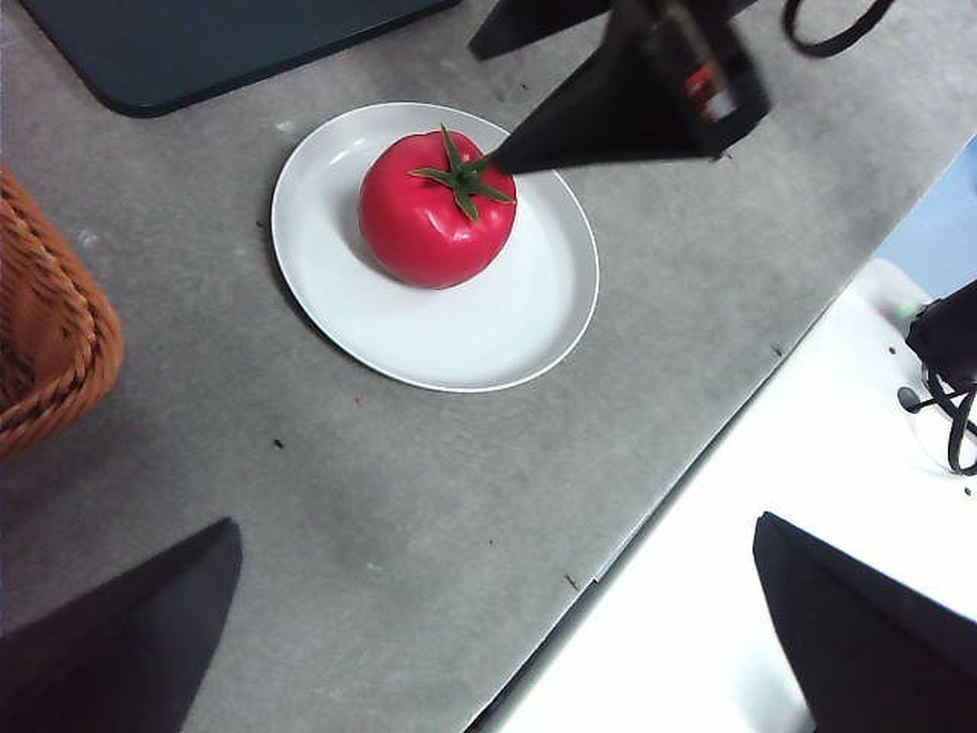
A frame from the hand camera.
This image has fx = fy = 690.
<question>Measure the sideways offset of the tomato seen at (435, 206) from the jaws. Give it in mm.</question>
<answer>32 mm left</answer>
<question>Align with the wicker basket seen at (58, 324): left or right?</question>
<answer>Left</answer>
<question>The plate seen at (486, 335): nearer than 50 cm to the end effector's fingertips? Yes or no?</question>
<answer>Yes</answer>
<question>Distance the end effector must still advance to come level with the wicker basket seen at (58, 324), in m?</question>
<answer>Around 0.15 m</answer>
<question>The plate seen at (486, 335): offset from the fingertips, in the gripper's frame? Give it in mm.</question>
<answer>9 mm left, then 48 mm down, then 265 mm forward</answer>
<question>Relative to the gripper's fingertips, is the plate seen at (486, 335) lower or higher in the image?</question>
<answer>Higher</answer>
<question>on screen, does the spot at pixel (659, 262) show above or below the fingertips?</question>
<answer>Above</answer>
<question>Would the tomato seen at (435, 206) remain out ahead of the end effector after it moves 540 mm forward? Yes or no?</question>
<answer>No</answer>
